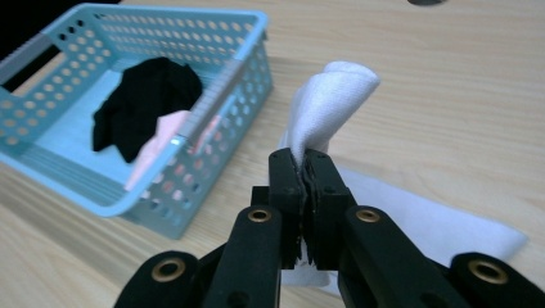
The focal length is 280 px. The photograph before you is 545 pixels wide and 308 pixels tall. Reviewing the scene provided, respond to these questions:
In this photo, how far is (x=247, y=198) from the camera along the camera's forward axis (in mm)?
245

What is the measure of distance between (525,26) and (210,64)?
33.8cm

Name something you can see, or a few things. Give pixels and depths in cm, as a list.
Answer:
- white cloth [334, 96]: 10.8 cm

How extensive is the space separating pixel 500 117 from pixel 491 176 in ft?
0.20

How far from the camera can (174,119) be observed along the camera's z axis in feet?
0.89

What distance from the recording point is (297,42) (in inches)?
13.81

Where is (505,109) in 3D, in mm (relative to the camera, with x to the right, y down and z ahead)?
(201, -38, 238)

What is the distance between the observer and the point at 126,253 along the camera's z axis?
240mm

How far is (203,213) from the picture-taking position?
24.5cm

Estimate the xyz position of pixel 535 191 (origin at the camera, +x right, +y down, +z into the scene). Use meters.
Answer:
(0.187, 0.027, 0.198)

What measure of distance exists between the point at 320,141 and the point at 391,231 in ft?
0.22

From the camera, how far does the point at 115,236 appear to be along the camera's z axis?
252 millimetres

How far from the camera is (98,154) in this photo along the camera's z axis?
1.034 ft

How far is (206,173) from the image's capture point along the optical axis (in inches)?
9.53

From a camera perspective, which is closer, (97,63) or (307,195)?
(307,195)

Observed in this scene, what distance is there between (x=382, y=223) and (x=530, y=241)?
0.615ft

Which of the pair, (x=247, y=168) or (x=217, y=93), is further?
(x=247, y=168)

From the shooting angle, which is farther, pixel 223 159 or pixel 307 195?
pixel 223 159
